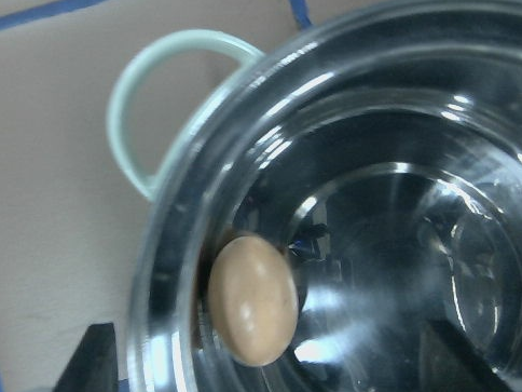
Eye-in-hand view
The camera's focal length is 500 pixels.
Q1. In this picture, the pot at pixel (392, 147) is left of the gripper or right? Return JSON.
A1. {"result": "right"}

Q2. The pot at pixel (392, 147): how far in front of the fingers, along the direction the hand points, in centimetres? Return JSON.
A2. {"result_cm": 11.3}

Q3. How far does the egg at pixel (250, 293) sit from the gripper fingertips, in centimetres? Return JSON.
A3. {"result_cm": 7.0}

